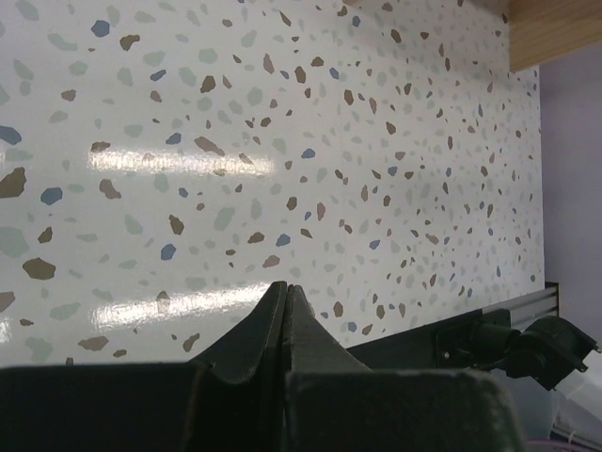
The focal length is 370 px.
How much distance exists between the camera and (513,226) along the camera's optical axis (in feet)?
2.166

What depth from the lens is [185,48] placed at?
34.1 centimetres

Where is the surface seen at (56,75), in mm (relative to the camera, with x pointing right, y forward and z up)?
(-198, 286, 121)

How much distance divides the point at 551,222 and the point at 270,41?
667 millimetres

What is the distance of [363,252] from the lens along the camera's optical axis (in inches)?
18.19

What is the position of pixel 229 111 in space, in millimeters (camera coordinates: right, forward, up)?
(-77, 365, 117)

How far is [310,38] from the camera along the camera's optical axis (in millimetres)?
418

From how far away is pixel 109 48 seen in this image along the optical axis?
306mm

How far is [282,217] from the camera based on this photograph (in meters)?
0.399

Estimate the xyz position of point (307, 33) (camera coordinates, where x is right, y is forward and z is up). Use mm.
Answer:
(0, 415, 223)

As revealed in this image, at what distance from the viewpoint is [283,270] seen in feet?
1.310

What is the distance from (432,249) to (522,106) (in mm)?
367

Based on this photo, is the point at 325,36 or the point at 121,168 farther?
the point at 325,36

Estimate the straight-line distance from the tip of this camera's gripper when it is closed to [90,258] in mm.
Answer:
228

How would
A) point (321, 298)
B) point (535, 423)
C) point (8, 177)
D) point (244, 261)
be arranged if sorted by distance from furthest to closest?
point (535, 423) → point (321, 298) → point (244, 261) → point (8, 177)

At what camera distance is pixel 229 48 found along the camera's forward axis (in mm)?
364

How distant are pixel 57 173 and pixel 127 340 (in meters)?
0.149

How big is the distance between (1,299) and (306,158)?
0.299m

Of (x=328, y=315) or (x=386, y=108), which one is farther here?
(x=386, y=108)

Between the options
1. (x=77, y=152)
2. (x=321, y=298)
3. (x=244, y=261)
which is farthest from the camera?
(x=321, y=298)

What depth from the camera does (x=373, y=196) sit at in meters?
0.472

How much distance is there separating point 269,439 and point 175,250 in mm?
294

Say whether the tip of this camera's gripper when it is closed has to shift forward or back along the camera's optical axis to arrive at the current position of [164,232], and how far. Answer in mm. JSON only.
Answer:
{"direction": "forward", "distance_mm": 183}

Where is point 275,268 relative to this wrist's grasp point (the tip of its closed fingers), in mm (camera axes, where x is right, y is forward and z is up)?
(-26, 246, -18)

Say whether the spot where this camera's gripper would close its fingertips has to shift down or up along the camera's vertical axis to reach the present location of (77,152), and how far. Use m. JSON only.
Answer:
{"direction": "up", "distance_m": 0.087}

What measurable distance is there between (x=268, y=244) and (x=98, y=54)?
22.7 centimetres

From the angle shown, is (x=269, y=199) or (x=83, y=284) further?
(x=269, y=199)
